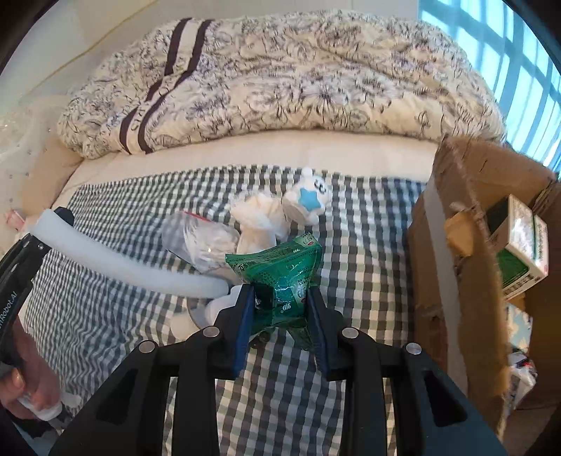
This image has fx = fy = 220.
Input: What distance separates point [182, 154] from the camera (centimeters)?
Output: ~42.7 cm
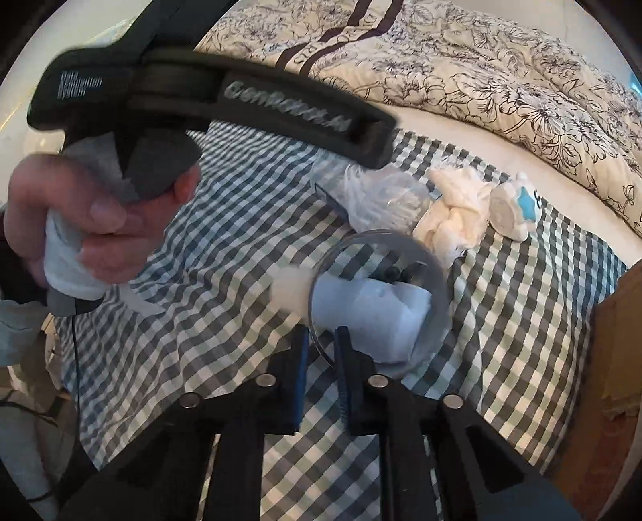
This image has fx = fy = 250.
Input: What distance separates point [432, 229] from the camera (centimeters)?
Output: ~16.7 cm
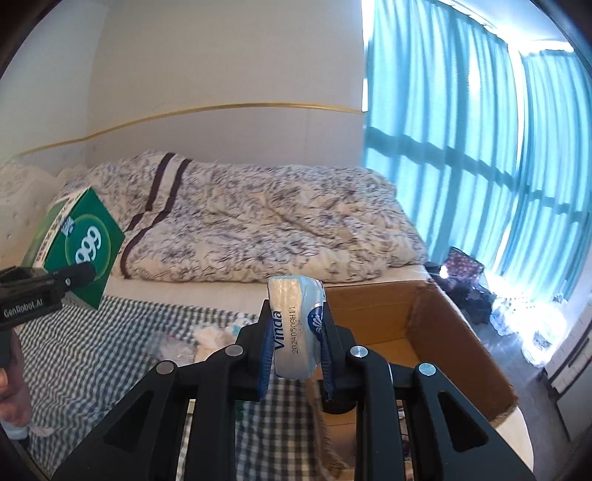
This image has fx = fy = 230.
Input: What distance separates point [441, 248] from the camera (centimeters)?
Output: ~161.1 cm
